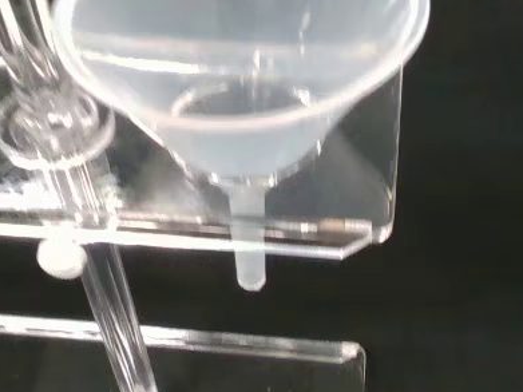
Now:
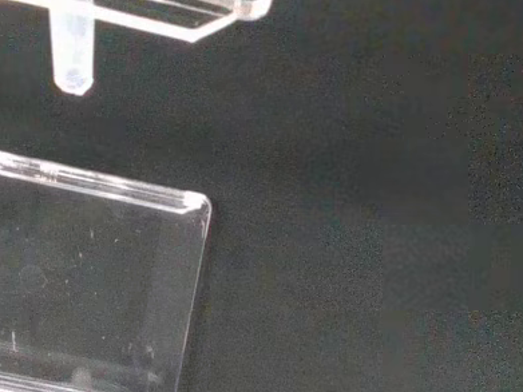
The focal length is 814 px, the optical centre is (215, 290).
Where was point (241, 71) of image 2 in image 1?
hidden
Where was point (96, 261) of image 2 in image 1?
out of view
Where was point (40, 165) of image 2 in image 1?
[225, 337]
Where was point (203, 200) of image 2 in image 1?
[358, 348]
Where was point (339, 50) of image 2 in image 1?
[460, 203]
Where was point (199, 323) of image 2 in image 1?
out of view
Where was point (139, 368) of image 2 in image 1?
out of view
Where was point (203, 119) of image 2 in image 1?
[350, 279]
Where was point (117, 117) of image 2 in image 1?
[277, 288]
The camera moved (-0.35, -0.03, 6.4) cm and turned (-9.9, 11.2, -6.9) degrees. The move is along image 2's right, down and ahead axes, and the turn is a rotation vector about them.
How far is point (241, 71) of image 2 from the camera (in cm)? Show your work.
In image 1: hidden, so can't triangulate
Estimated depth: about 37.5 cm
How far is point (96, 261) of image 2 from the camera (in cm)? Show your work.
In image 1: out of view, so can't triangulate
Estimated depth: about 31.7 cm
